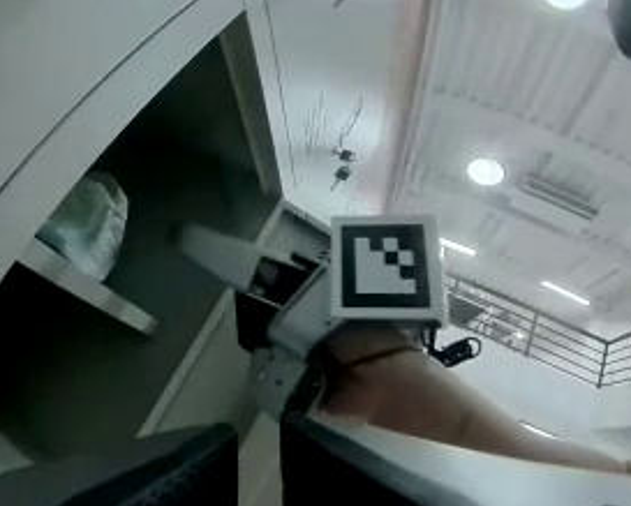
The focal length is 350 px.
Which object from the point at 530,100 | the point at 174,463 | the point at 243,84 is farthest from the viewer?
the point at 530,100

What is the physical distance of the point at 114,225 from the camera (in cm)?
31.4

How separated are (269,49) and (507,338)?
5.525 m

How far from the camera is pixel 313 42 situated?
0.348 metres

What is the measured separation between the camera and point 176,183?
1.459 feet

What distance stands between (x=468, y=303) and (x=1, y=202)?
5490 millimetres

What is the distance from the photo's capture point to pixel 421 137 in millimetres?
4883

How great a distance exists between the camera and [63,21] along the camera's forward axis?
0.110m

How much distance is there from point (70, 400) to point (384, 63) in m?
0.792

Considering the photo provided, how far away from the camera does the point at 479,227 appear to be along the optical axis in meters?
5.430

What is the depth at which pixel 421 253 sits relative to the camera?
0.682 ft

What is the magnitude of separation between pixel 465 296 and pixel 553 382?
5.638 feet

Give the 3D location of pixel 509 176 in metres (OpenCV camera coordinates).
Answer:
(2.699, -1.040, 4.587)

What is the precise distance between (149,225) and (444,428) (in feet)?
1.318

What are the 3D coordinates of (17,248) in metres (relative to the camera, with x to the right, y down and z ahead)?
(-0.142, -0.002, 0.131)

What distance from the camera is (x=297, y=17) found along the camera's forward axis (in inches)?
11.68

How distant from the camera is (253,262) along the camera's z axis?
245mm

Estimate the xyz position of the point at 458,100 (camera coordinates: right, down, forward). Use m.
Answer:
(1.859, -1.923, 4.189)

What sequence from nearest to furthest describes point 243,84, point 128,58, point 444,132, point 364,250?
point 128,58 < point 364,250 < point 243,84 < point 444,132

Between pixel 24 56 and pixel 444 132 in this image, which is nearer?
pixel 24 56

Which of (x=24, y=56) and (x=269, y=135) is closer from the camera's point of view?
(x=24, y=56)

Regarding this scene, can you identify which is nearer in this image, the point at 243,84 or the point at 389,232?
the point at 389,232

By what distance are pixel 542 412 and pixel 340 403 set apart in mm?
5381
